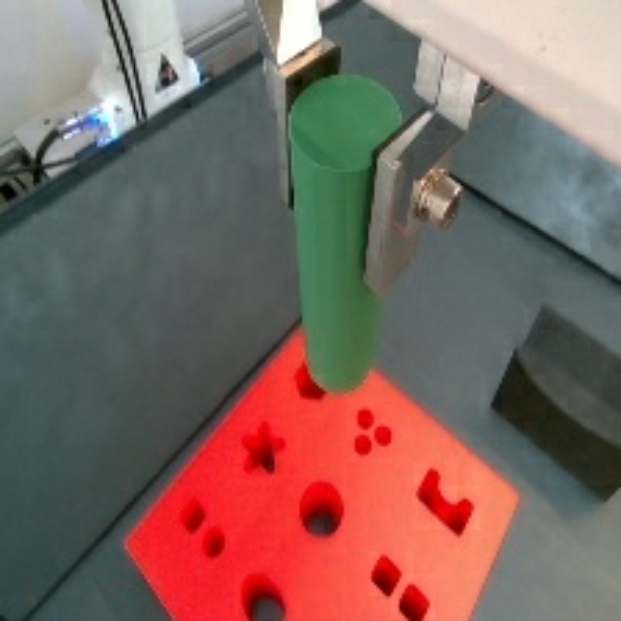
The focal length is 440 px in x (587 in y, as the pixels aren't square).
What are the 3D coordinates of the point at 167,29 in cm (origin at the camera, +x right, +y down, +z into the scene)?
(-18.6, -27.6, 56.5)

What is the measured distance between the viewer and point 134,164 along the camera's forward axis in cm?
41.8

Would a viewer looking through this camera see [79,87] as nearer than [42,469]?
No

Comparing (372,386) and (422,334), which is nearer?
(372,386)

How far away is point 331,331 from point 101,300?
0.309 m

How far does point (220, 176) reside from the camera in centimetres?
46.2

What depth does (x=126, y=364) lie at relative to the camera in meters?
0.408

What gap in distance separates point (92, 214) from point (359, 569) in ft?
1.071

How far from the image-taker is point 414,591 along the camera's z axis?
32.7 centimetres

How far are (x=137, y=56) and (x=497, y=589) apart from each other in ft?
1.959

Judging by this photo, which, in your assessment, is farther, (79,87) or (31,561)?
(79,87)

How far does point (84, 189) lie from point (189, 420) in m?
0.191

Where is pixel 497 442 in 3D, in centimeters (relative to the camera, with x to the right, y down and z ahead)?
(19.0, 10.0, 43.6)

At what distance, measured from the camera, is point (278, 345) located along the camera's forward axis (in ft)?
1.639

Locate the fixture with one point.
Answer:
[580,403]

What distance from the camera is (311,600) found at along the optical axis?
0.322 meters

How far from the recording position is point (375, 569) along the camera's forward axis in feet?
1.109

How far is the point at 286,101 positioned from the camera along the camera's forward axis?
13.0 cm

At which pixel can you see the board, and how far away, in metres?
[267, 522], 0.351 metres
